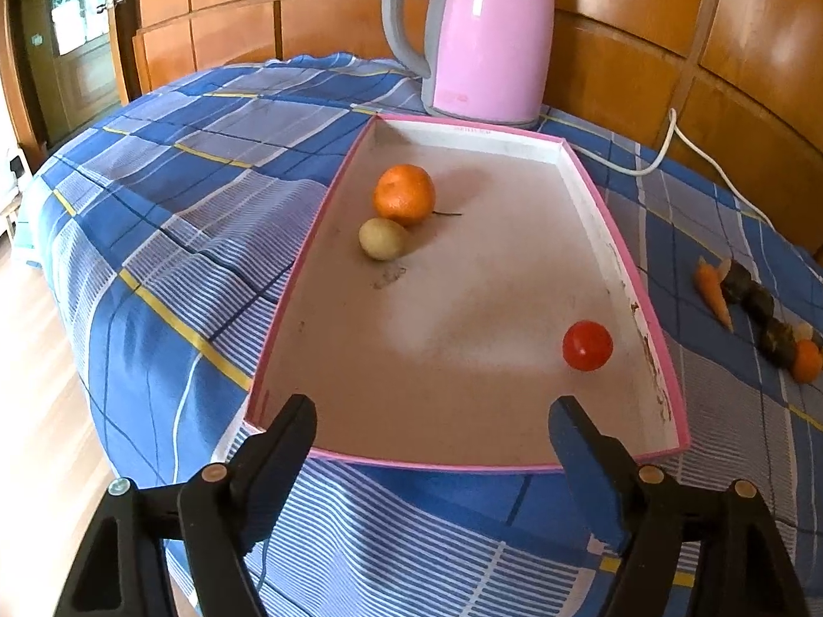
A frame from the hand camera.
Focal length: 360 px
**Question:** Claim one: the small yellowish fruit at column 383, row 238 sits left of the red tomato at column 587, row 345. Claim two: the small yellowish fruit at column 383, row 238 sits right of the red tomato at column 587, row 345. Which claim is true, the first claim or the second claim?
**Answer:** the first claim

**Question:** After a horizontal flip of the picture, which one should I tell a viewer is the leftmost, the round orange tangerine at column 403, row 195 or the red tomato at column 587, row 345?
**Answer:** the red tomato

